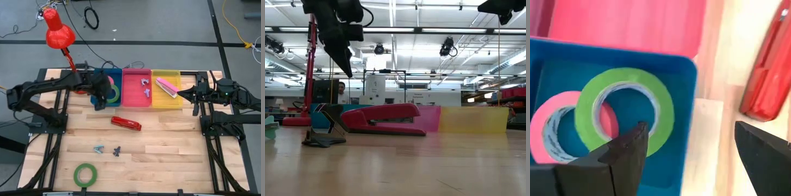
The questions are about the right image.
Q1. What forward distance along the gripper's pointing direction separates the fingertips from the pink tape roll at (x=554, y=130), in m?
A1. It's 0.128m.

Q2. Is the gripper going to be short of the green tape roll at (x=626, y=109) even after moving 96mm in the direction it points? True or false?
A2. True.

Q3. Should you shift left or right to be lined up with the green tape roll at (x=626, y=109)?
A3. Left, as far as I can tell.

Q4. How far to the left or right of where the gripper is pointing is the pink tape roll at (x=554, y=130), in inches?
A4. 7.6in left or so.

